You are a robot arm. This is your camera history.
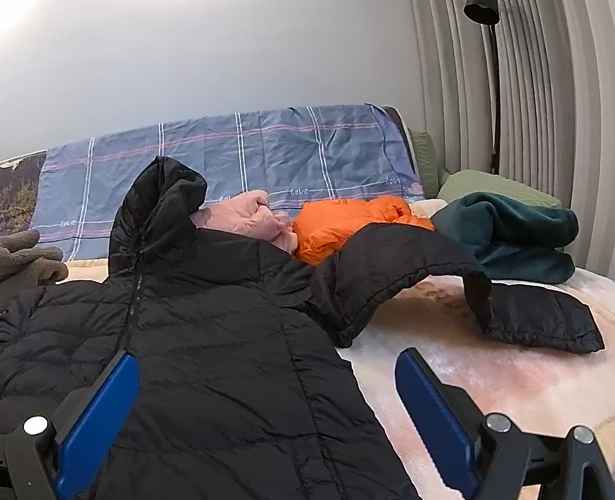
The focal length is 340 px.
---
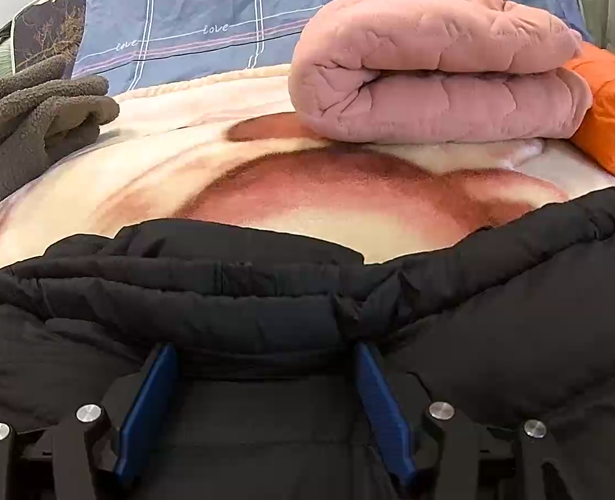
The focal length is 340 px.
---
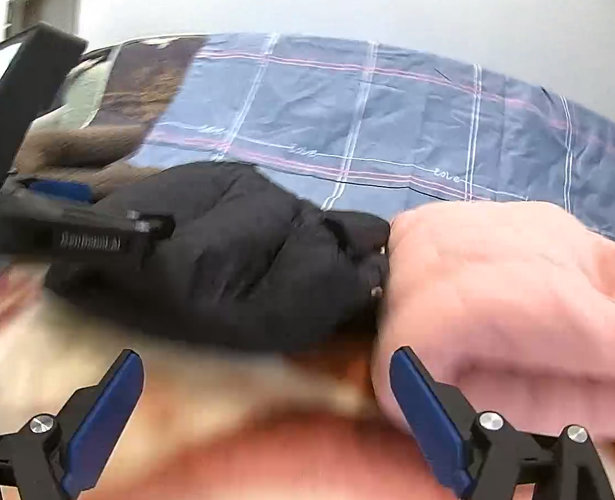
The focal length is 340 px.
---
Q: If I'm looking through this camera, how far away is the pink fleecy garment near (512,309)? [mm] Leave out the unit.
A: 148
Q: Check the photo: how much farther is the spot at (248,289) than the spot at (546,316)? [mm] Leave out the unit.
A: 58
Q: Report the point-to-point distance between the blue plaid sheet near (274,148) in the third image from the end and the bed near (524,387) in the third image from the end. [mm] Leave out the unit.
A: 1166
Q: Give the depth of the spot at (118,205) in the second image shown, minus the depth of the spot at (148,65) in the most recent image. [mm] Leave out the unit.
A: -766
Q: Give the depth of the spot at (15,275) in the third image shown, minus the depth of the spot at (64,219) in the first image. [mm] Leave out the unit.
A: -786
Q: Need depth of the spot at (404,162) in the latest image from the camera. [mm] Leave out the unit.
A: 782
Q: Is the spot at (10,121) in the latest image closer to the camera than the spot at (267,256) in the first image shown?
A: Yes.
